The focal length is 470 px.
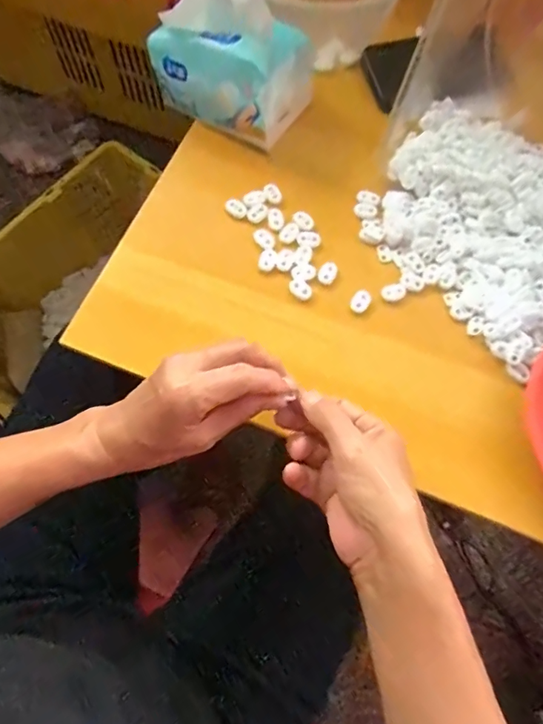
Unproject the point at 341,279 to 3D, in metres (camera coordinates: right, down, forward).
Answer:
(0.066, -0.077, 0.436)

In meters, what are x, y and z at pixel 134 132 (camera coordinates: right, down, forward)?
(-0.331, -0.556, 1.128)

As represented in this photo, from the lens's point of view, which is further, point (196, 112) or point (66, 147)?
point (66, 147)

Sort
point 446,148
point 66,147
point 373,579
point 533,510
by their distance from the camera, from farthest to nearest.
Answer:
1. point 66,147
2. point 446,148
3. point 533,510
4. point 373,579

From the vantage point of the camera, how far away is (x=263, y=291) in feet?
1.43

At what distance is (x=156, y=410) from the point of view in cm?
31.2

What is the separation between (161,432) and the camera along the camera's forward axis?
317 millimetres

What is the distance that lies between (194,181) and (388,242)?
198mm

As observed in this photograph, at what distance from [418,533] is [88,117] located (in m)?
1.12

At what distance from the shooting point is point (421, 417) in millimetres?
407

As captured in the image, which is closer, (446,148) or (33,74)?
(446,148)

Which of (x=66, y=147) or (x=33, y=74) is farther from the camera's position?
(x=66, y=147)

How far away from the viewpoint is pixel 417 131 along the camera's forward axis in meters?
0.47

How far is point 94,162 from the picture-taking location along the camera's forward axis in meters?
0.82

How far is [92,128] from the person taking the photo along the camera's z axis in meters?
1.07

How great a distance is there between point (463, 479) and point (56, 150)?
1111 mm

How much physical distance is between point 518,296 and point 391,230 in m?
0.13

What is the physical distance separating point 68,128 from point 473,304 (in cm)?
100.0

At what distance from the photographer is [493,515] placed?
38.2 cm

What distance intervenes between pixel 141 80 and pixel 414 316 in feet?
2.96

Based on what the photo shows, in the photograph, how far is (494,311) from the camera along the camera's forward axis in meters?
0.42

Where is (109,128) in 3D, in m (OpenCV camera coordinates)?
(-0.377, -0.545, 1.088)

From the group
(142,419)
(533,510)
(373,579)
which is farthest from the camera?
(533,510)
